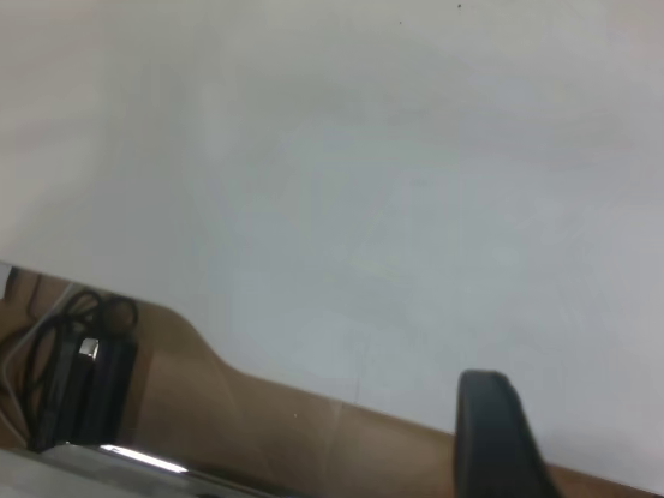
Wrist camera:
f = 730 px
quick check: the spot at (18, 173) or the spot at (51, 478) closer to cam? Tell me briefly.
Going with the spot at (18, 173).

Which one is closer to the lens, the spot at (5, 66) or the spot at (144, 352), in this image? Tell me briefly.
I'd say the spot at (5, 66).

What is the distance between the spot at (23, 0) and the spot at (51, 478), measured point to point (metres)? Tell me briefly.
Close to 0.492 m.

